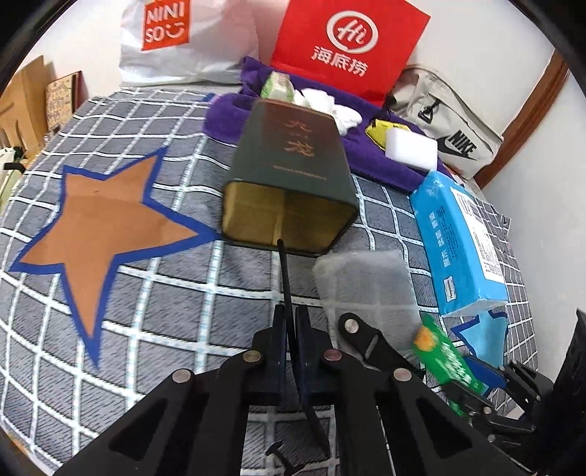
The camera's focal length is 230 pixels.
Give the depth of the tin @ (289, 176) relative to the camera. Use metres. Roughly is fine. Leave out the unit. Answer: 0.12
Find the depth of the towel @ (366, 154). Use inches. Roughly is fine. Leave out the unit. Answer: 9
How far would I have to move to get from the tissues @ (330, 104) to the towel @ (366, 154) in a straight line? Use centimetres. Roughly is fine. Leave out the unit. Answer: 9
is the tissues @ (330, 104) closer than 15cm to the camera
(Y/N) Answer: N
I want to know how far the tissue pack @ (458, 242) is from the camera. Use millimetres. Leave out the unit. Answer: 171
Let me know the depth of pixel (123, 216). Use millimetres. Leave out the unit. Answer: 140
